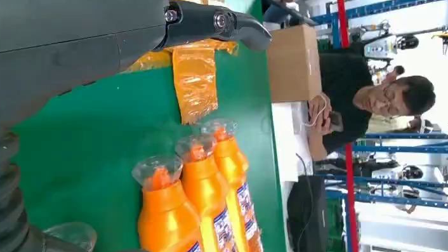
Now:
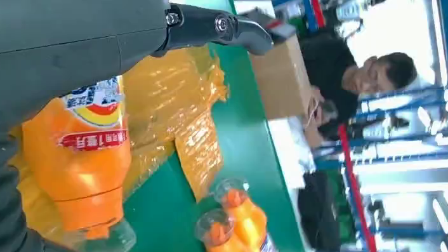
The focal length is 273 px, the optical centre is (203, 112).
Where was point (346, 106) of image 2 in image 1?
[354, 125]
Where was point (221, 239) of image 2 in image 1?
[197, 157]
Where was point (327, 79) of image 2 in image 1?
[340, 92]
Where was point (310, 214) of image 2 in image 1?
[298, 215]
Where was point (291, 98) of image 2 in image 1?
[299, 82]
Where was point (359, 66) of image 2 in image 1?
[376, 84]
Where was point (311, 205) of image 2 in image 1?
[301, 204]
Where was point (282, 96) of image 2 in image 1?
[290, 79]
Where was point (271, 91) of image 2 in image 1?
[281, 72]
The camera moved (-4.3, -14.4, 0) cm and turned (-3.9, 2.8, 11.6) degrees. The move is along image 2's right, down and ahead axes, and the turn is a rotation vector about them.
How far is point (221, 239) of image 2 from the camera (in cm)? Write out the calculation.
Same point in image 1: (197, 157)
Lens distortion: small
Without the rotation = (197, 157) rotated by (3.9, -2.8, -11.6) degrees = (191, 140)
Parallax in y = 140 - 239 = -99 px
Pixels from centre = 140 - 112 = 28 px
Depth = (focal length * move down - pixels from centre * move ahead) / parallax = (273 * (-14.4) - 28 * 0) / (-99) = (-3931.2 - 0) / (-99) = -3931.2 / (-99) = 39.7 cm
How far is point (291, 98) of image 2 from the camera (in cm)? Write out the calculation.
Same point in image 1: (299, 82)
Lens distortion: small
Without the rotation = (299, 82) rotated by (3.9, -2.8, -11.6) degrees = (276, 46)
Parallax in y = 46 - 98 = -52 px
Pixels from centre = 46 - 112 = -66 px
Depth = (focal length * move down - pixels from centre * move ahead) / parallax = (273 * (-14.4) - (-66) * 0) / (-52) = (-3931.2 - 0) / (-52) = -3931.2 / (-52) = 75.6 cm
